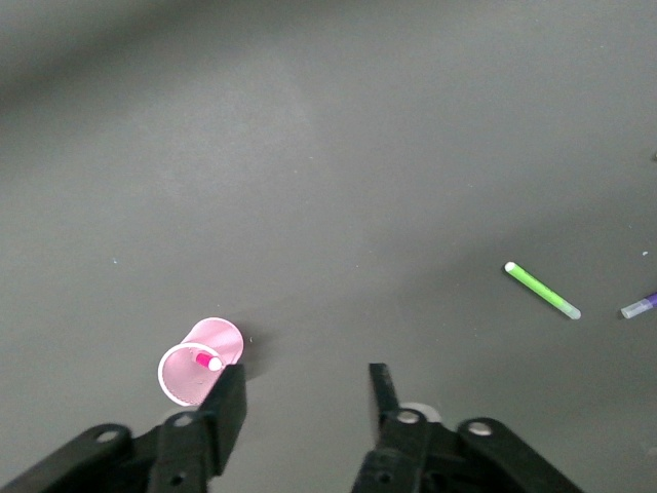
Give the horizontal offset in the image from the fingertips to the pink cup. Report lengths in cm. Roughly is fine.
Answer: Left 15 centimeters
Distance the end effector must still advance to draw even with the pink cup (cm)? Roughly is fine.
Answer: Approx. 35 centimeters
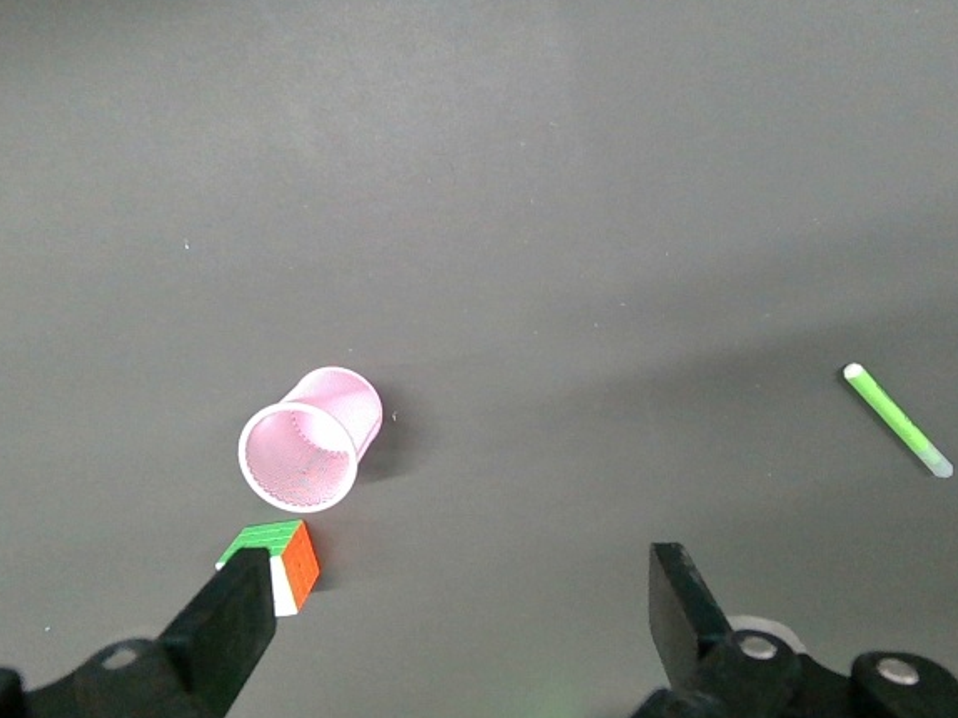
Give the horizontal offset in the image from the fingertips to the pink cup. Report lengths in cm. Roughly is fine.
Answer: Left 16 centimeters
Distance the end effector must still advance to draw even with the pink cup (cm)? Roughly is fine.
Answer: Approx. 37 centimeters
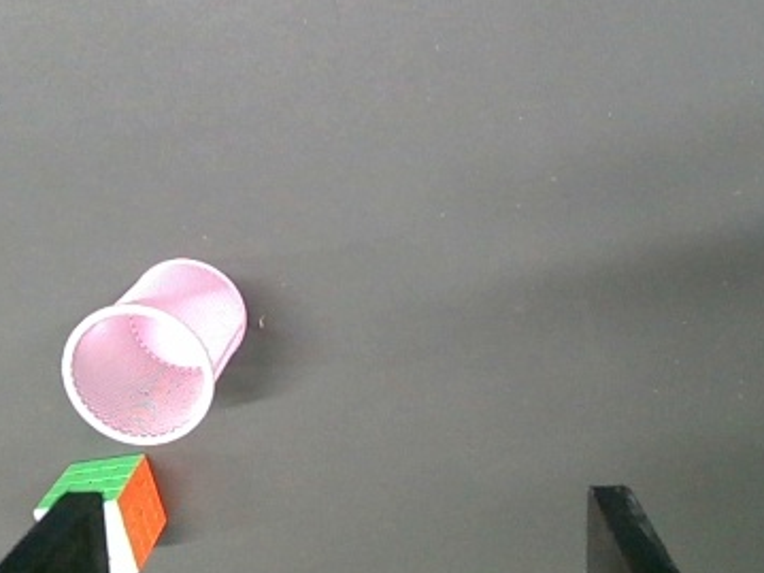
Give the horizontal offset in the image from the fingertips to the pink cup. Report lengths in cm. Roughly is fine.
Answer: Left 16 centimeters
Distance the end effector must still advance to draw even with the pink cup (cm)? Roughly is fine.
Answer: Approx. 37 centimeters
